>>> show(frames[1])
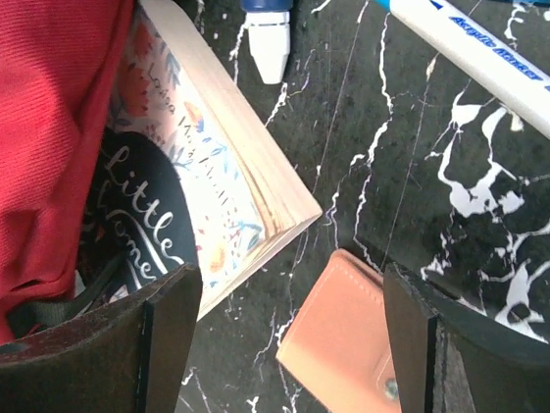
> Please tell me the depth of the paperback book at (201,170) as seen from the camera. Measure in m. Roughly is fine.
0.19
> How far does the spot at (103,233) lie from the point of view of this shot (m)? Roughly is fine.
0.28
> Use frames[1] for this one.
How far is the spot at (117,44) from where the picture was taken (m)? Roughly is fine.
0.18
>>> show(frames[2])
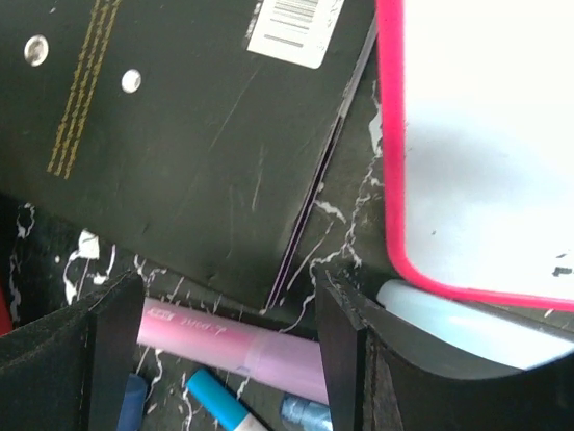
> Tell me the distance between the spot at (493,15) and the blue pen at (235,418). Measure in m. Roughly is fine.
0.18
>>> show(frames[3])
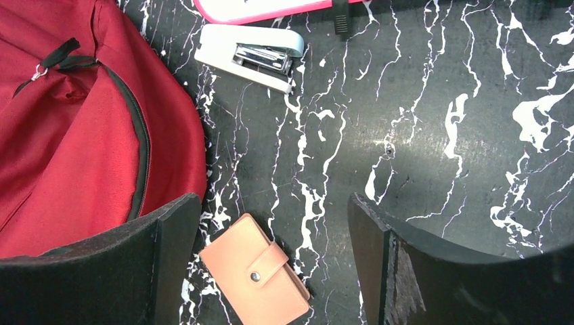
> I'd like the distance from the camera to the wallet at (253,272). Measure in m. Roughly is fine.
0.28
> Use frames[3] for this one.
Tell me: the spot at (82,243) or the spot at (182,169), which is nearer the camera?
spot at (82,243)
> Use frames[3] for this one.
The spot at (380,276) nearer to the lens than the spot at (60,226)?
yes
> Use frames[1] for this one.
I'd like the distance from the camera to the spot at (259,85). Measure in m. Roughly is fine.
0.20
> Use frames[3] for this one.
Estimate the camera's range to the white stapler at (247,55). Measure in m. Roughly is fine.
0.27
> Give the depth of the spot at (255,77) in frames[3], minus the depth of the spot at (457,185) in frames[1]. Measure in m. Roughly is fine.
0.12
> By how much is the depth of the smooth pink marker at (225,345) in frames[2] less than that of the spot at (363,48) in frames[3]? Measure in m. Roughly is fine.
0.07
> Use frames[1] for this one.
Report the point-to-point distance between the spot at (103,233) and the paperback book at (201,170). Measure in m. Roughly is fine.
0.12
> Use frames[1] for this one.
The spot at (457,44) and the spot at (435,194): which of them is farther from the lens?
spot at (435,194)
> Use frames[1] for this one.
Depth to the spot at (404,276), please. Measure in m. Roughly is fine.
0.12
